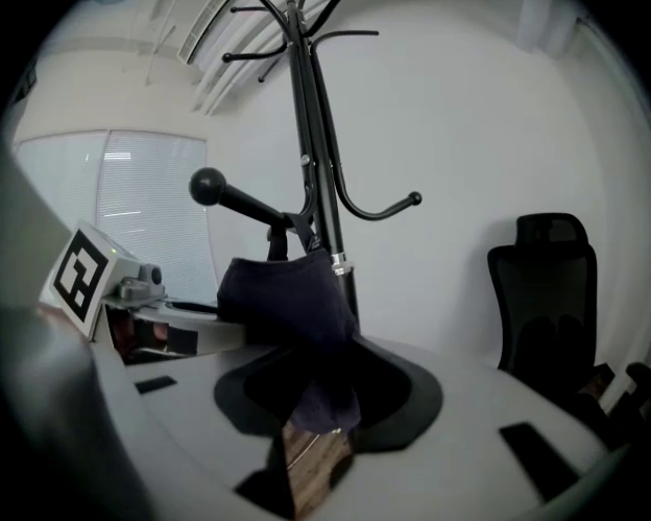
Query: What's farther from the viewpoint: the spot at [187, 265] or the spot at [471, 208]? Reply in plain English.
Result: Ranking the spot at [187, 265] and the spot at [471, 208] by depth, the farther comes out as the spot at [187, 265].
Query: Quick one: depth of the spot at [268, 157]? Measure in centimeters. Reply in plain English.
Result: Seen from the camera, the spot at [268, 157] lies at a depth of 107.7 cm.
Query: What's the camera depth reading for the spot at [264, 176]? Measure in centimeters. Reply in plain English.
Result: The z-distance from the camera to the spot at [264, 176] is 112.9 cm.
